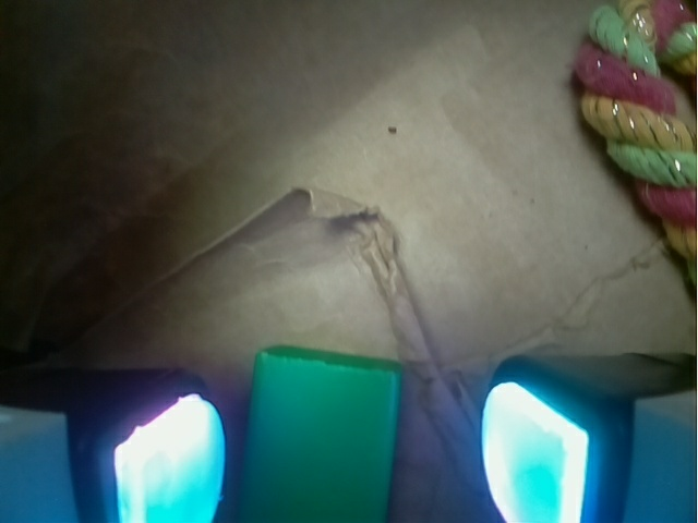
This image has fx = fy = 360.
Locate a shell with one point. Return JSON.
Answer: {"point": null}
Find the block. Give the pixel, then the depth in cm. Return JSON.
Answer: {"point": [321, 435], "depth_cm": 7.2}
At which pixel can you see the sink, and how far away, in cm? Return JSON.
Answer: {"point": null, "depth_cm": null}
